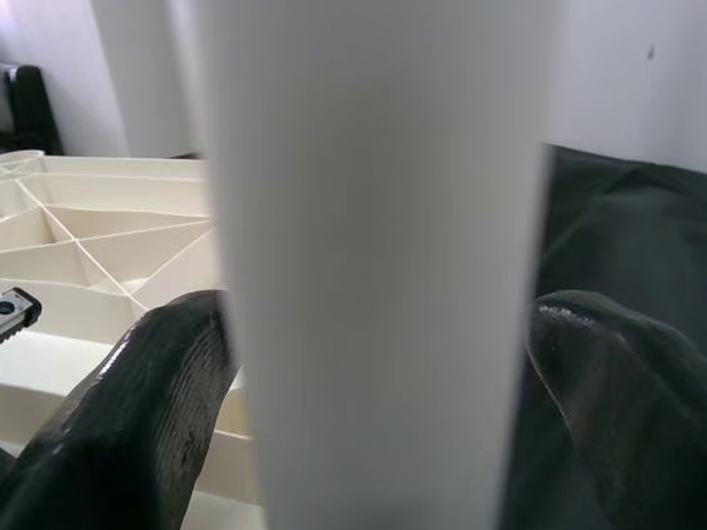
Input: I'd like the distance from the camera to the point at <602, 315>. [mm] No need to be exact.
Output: around 80 millimetres
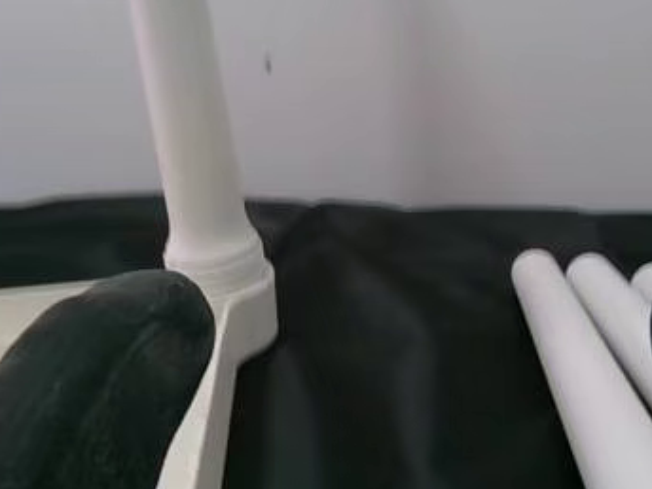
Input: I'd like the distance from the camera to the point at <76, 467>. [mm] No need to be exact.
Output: around 66 millimetres
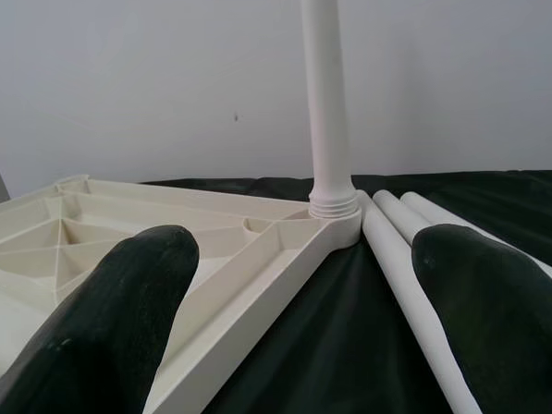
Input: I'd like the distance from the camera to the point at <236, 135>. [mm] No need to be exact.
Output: around 574 millimetres
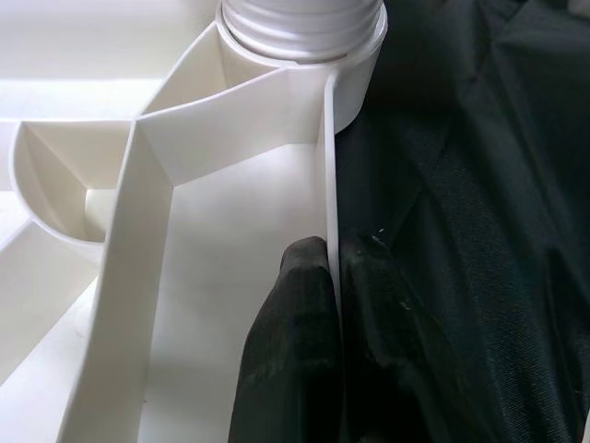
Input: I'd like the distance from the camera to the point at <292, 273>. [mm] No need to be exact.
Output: around 68 millimetres
